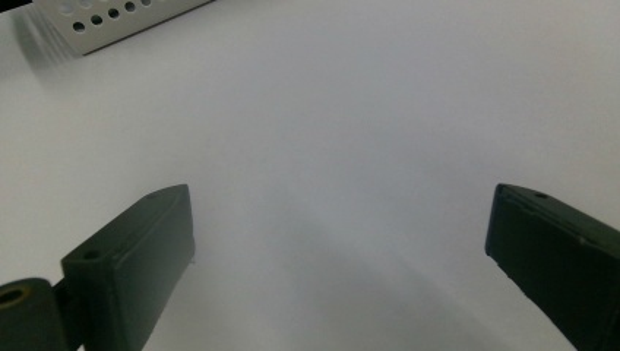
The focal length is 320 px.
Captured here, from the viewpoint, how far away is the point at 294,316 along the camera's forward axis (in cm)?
13.0

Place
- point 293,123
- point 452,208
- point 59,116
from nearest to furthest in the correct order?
point 452,208 < point 293,123 < point 59,116

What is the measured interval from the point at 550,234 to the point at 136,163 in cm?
20.1

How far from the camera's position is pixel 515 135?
0.564 feet

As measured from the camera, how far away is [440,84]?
20.4 cm

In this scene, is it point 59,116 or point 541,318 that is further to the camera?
point 59,116

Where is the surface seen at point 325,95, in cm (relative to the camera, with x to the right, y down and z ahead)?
(1.1, -5.2, 21.0)

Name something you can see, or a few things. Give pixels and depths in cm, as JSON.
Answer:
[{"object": "basket", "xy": [110, 22], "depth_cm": 27.4}]

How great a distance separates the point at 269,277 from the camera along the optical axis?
141mm

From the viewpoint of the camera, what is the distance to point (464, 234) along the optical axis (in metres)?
0.142

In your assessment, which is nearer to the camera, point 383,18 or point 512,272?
point 512,272

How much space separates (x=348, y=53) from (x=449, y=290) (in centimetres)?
17.7

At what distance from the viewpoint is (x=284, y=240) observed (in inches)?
5.95

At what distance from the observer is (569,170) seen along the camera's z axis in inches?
6.11

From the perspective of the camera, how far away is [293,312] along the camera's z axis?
13.1 cm

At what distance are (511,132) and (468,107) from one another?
0.091 ft

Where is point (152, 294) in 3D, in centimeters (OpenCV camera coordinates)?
(-3.5, 2.6, 7.0)

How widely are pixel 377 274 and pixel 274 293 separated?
0.045m
